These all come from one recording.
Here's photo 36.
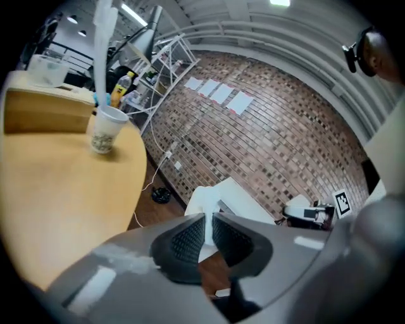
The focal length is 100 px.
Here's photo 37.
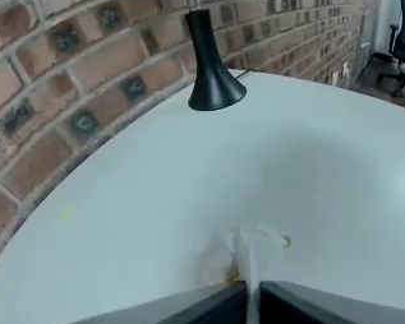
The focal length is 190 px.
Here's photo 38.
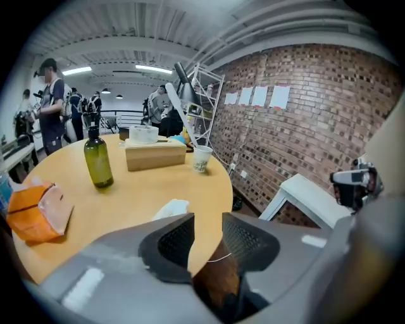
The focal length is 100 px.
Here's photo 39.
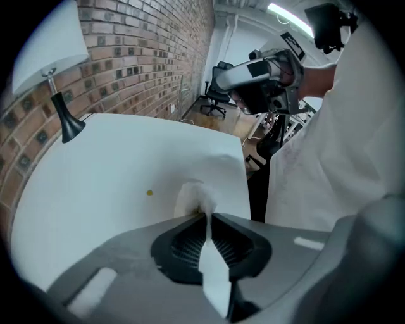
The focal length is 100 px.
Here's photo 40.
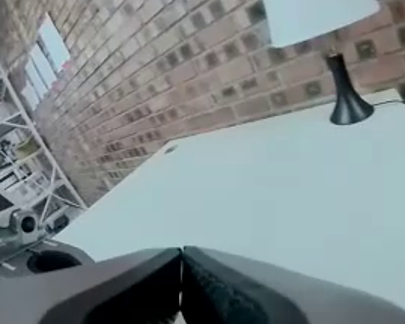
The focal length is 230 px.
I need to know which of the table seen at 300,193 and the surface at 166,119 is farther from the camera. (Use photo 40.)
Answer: The surface at 166,119 is more distant.
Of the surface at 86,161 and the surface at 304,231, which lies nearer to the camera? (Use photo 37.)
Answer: The surface at 304,231 is nearer the lens.
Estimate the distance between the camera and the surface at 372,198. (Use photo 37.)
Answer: Maybe 4.8 inches.
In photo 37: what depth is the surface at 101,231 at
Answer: 7.6 inches, roughly.
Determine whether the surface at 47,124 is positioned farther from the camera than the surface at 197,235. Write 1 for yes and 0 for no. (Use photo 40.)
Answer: 1
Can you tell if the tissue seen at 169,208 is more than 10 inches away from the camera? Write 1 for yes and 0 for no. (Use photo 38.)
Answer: 0
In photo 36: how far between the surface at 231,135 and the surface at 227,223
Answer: ~42.0 inches
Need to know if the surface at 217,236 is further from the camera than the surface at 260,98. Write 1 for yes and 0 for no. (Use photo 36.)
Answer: 0
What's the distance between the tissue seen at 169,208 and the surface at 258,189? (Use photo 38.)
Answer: The distance is about 49.0 inches.
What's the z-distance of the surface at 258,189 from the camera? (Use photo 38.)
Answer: Depth: 44.6 inches.
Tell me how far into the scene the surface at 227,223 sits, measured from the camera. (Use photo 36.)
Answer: 3.3 inches, roughly.
